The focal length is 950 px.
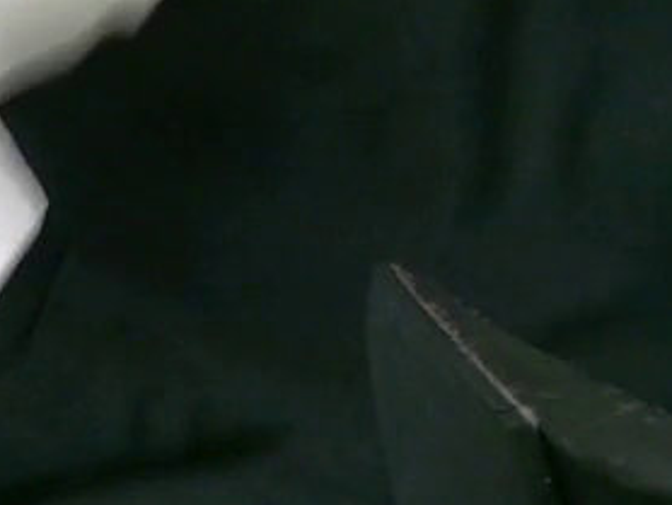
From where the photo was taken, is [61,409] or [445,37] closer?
[445,37]

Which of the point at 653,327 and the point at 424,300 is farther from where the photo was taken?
the point at 653,327

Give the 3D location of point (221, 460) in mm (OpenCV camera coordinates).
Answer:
(-35, 62, 287)

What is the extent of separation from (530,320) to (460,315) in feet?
0.50

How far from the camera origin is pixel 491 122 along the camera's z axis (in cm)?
23.2

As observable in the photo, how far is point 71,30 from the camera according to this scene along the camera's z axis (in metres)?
0.20

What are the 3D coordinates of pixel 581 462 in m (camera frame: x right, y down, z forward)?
(0.018, 0.016, 0.076)

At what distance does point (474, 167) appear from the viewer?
9.39 inches

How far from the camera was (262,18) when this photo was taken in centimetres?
20.9

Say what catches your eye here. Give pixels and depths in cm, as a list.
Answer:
- black fabric [518,49]: 22.1 cm

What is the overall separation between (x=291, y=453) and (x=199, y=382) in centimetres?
4.0

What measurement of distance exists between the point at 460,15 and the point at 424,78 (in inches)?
0.65

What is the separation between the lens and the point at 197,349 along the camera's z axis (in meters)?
0.26

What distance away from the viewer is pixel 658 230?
25.5 centimetres

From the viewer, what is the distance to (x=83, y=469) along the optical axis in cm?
28.2

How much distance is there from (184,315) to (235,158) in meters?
0.05

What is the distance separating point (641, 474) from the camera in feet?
0.24

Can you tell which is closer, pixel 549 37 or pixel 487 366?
pixel 487 366
